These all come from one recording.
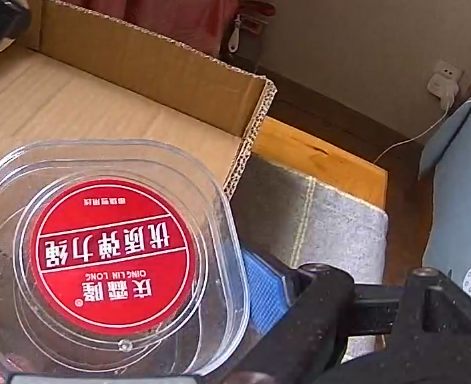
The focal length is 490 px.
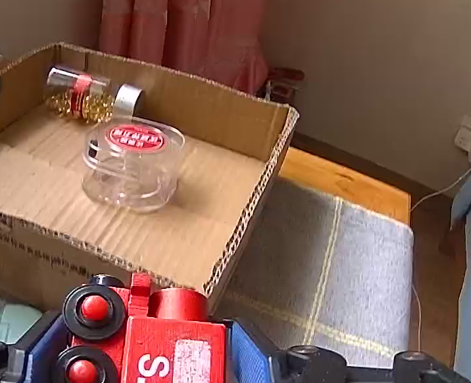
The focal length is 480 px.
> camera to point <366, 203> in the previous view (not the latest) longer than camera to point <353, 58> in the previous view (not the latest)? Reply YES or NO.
NO
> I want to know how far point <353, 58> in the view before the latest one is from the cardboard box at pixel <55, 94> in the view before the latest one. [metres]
1.150m
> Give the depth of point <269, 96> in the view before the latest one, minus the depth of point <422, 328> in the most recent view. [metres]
-0.719m
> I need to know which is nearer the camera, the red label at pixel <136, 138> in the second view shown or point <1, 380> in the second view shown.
point <1, 380> in the second view shown
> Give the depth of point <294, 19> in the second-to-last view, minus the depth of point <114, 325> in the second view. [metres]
1.241m
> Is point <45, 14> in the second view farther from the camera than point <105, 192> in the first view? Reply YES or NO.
YES
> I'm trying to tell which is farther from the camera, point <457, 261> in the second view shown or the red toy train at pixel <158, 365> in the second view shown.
point <457, 261> in the second view shown
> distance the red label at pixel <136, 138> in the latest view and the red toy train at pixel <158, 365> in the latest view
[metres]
0.280m
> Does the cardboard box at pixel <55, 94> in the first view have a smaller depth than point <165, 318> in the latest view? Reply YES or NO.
NO
